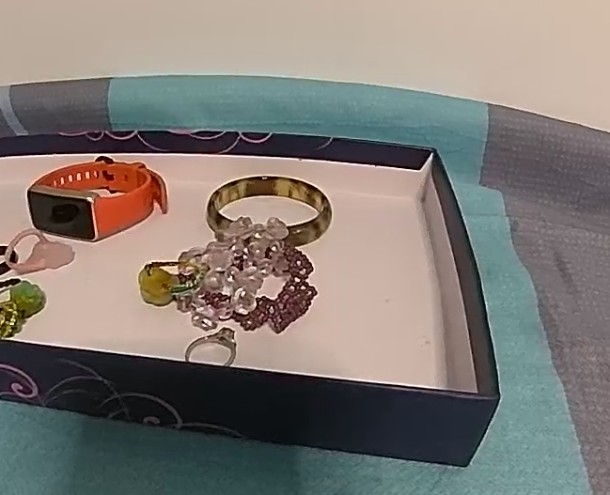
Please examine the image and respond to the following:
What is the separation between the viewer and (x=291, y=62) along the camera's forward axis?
378 millimetres

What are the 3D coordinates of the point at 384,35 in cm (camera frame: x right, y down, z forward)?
(5.8, -14.1, 36.3)

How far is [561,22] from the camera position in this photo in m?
0.34

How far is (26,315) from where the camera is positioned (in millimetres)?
216

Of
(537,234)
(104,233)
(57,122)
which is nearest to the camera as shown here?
(104,233)

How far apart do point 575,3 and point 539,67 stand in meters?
0.06

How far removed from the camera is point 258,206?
0.30 m

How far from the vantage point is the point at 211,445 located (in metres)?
0.17

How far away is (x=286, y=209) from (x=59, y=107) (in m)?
0.20

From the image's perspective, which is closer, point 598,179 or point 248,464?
point 248,464

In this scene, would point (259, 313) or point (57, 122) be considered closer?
point (259, 313)

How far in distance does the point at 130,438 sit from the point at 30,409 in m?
0.04

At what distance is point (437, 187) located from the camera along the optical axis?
0.29 m

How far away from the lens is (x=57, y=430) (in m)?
0.17

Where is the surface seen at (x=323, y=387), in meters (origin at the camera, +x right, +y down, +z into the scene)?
(0.006, 0.038, 0.157)

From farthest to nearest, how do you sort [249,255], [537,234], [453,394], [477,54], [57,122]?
[57,122], [477,54], [537,234], [249,255], [453,394]

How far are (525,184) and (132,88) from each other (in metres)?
0.27

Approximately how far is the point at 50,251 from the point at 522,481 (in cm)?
22.2

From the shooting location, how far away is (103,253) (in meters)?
0.26

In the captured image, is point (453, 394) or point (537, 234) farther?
point (537, 234)

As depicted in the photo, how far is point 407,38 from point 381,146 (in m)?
0.10

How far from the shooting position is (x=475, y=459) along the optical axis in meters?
0.17

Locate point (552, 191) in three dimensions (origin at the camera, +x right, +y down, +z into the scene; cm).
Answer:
(17.1, -4.5, 37.2)
